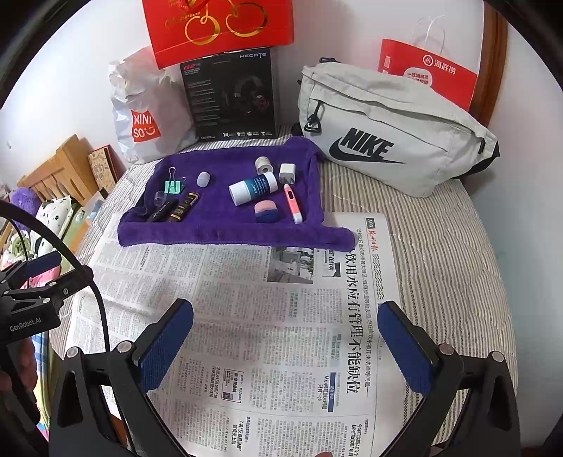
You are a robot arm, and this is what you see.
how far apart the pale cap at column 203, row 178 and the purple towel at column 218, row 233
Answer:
They're about 14.7 cm apart.
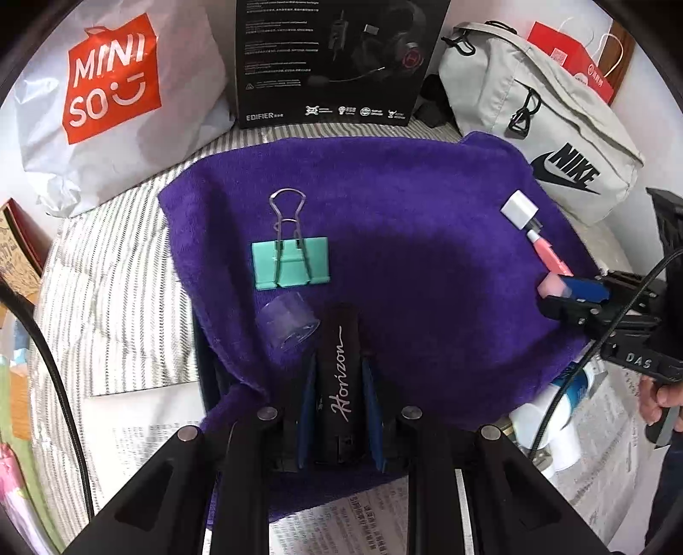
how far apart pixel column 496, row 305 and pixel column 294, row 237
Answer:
They're about 14.8 cm apart.
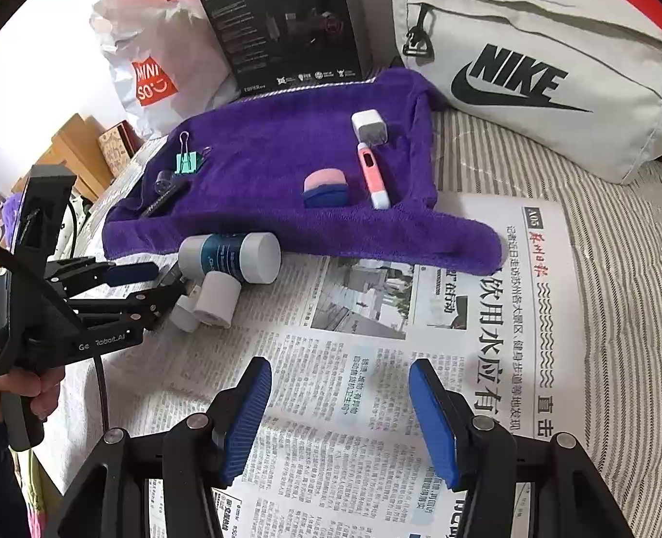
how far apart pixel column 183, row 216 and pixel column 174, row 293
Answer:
They're about 6.5 cm apart.
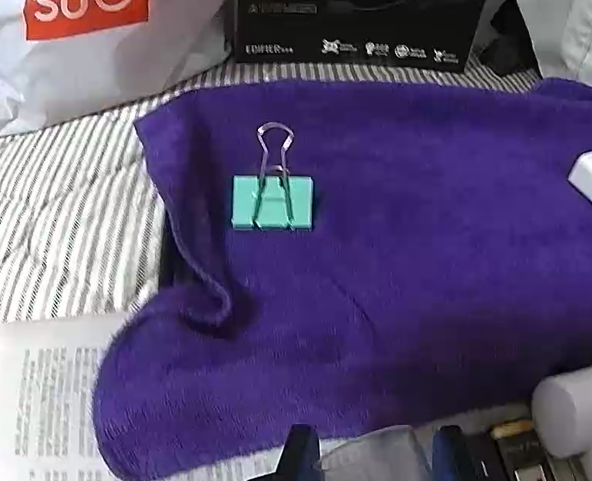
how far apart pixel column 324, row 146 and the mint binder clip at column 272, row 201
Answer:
They're about 7.4 cm apart.
